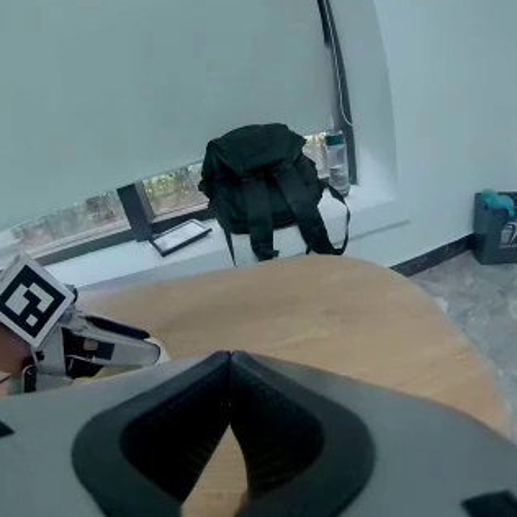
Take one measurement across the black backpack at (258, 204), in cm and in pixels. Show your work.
Real span ≈ 33.2 cm
Edge pixels: (220, 223), (318, 177)
Span in pixels = sqrt((318 - 220)^2 + (223 - 177)^2) = 108 px
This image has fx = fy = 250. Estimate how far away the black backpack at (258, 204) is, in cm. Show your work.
Depth = focal length * real span / span in pixels = 250 * 33.2 / 108 = 76.9 cm
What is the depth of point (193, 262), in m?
0.737
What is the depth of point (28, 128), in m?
0.679
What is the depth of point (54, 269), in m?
0.903
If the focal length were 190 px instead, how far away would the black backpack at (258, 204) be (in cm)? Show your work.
Depth = focal length * real span / span in pixels = 190 * 33.2 / 108 = 58.4 cm
